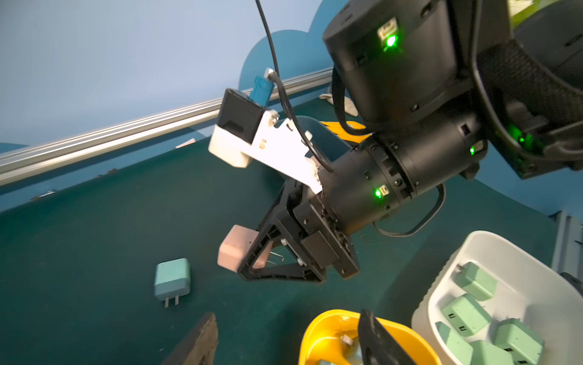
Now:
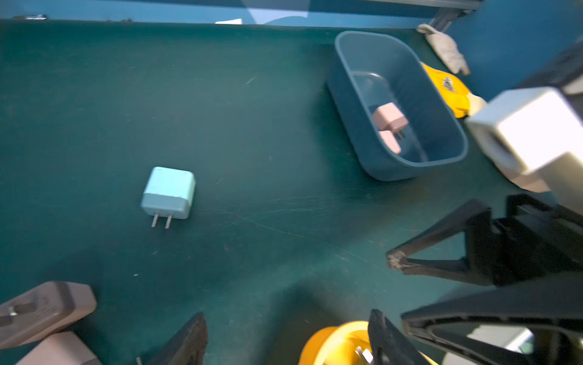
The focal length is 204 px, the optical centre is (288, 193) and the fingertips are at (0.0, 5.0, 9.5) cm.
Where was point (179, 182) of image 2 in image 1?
[177, 268]
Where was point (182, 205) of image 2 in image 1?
[184, 283]
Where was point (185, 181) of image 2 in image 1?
[182, 265]
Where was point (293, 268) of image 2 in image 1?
[278, 299]
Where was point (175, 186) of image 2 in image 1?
[176, 271]
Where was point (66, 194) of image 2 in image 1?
[97, 308]
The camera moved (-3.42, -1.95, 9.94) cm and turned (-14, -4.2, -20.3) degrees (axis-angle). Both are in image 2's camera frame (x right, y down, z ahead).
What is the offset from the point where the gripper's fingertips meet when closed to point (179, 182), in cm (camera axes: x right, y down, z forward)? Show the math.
In image 1: (177, 268)
Lens distortion: small, but non-square pixels can throw off triangulation
Depth ≈ 20.9 cm
Right of the camera = (x − centre x) × depth ÷ focal length = (179 − 288) × 20.9 ÷ 204 = -11.2 cm
Down from the camera = (y − centre y) × depth ÷ focal length = (182 − 193) × 20.9 ÷ 204 = -1.1 cm
From the fingertips = (right, down, depth) − fingertips = (-11.2, -1.1, 20.9) − (0.0, 5.0, 9.5) = (-11.2, -6.1, 11.4) cm
Between the fingers? no
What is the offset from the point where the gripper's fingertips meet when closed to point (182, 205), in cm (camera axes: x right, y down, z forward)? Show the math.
In image 1: (184, 283)
Lens distortion: small, but non-square pixels can throw off triangulation
Depth ≈ 20.2 cm
Right of the camera = (x − centre x) × depth ÷ focal length = (182 − 288) × 20.2 ÷ 204 = -10.5 cm
Down from the camera = (y − centre y) × depth ÷ focal length = (205 − 193) × 20.2 ÷ 204 = 1.2 cm
From the fingertips = (right, down, depth) − fingertips = (-10.5, 1.2, 20.2) − (0.0, 5.0, 9.5) = (-10.5, -3.8, 10.7) cm
Between the fingers? no
